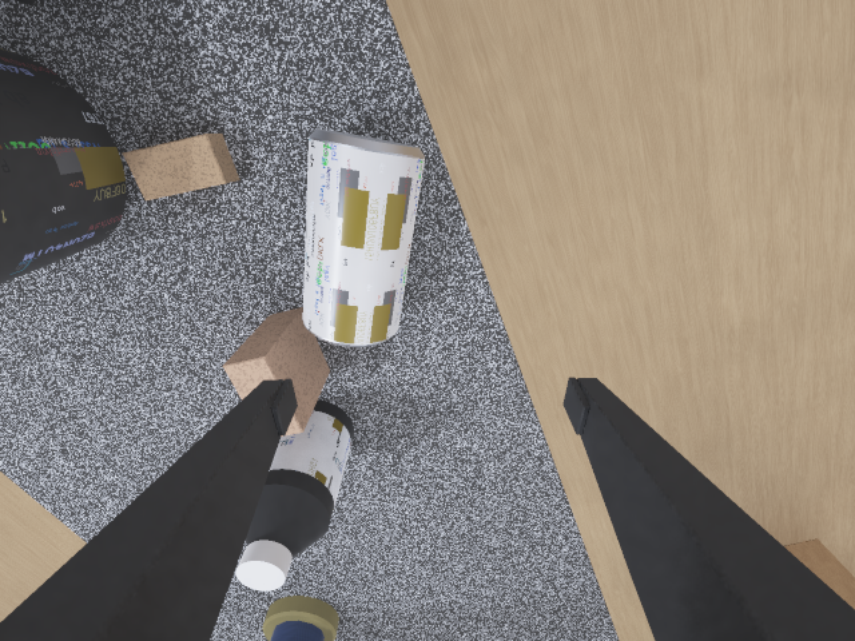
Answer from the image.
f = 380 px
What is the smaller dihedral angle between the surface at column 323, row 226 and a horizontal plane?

roughly 30 degrees

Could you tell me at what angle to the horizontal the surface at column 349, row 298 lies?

roughly 4 degrees

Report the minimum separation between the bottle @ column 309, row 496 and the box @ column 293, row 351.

roughly 2.4 centimeters

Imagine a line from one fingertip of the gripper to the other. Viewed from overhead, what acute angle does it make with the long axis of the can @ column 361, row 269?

roughly 80 degrees

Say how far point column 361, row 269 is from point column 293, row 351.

roughly 9.1 centimeters

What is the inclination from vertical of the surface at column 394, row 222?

roughly 47 degrees

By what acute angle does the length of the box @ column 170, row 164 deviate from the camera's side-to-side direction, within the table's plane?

roughly 11 degrees

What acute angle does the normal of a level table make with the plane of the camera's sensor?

roughly 65 degrees

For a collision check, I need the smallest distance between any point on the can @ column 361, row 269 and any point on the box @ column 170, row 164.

roughly 5.7 centimeters

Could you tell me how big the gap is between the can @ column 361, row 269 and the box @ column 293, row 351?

roughly 1.6 centimeters

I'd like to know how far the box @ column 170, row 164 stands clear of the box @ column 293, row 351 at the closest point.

roughly 9.8 centimeters

